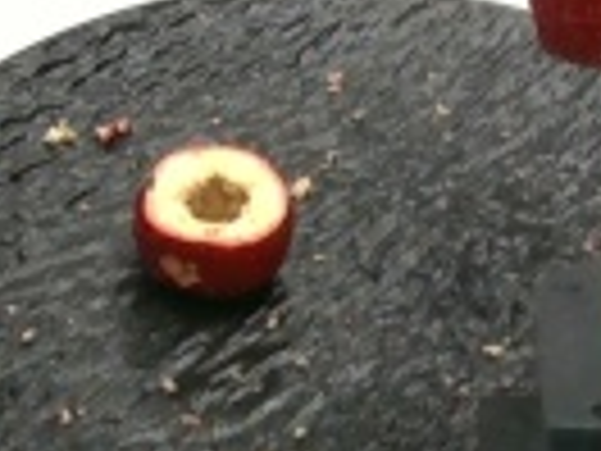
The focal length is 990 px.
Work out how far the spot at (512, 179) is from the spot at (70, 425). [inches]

Looks like 4 inches.

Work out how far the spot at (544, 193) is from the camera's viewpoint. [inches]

Around 9 inches.

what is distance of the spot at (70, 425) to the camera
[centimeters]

Depth: 17 centimeters.

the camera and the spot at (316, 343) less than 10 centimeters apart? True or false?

False

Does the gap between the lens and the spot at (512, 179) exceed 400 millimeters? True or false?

False

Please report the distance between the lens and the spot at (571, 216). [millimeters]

I'd estimate 224 millimeters.

